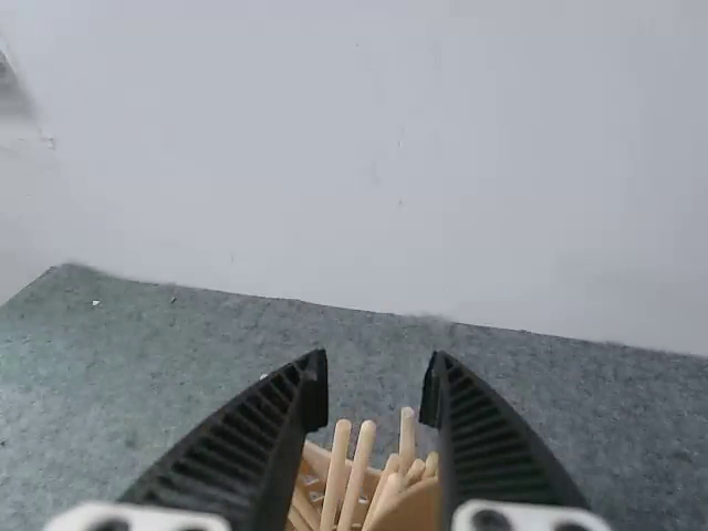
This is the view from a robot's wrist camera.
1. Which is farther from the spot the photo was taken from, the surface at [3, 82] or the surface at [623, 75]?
The surface at [3, 82]
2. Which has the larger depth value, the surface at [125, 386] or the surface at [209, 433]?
The surface at [125, 386]
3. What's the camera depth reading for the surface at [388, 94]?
35.9 cm
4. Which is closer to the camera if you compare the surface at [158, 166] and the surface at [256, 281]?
The surface at [158, 166]
